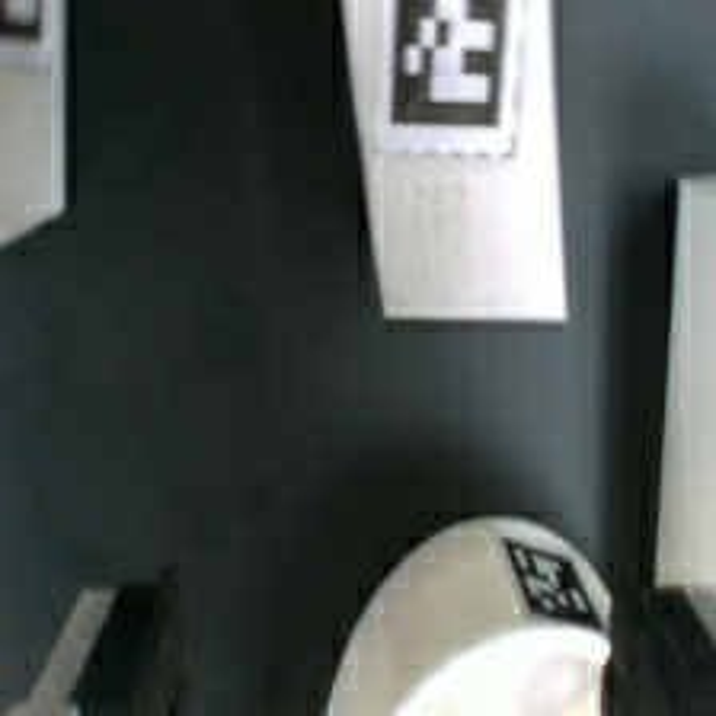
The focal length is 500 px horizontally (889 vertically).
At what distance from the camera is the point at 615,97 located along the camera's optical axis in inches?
4.99

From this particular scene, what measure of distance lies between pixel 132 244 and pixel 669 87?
13.6cm

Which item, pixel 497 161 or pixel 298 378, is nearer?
pixel 497 161

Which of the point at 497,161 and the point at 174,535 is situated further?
the point at 174,535

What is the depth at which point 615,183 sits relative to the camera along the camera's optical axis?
13.0 cm

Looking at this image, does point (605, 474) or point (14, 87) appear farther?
point (605, 474)

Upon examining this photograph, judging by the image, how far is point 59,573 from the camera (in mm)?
140

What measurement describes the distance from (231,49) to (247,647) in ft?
0.30

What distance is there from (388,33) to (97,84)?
0.243ft

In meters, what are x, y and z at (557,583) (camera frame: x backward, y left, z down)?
(-0.131, -0.050, 0.034)

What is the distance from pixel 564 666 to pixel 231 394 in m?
0.10

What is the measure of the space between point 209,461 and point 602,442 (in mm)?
109

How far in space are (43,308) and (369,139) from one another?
3.56 inches

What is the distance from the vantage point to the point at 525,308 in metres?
0.10

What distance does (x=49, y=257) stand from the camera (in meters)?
0.13

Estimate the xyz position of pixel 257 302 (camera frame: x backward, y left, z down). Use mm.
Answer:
(-130, 27, -7)

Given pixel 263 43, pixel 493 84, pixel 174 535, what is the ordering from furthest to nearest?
pixel 174 535
pixel 263 43
pixel 493 84

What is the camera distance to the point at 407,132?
9.1 centimetres

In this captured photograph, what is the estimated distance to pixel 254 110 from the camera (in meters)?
0.12

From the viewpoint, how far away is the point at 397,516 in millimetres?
143

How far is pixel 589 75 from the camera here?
12.5 centimetres

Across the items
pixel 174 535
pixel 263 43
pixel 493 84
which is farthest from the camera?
pixel 174 535

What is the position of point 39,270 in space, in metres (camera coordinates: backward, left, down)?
(-0.126, 0.080, -0.012)
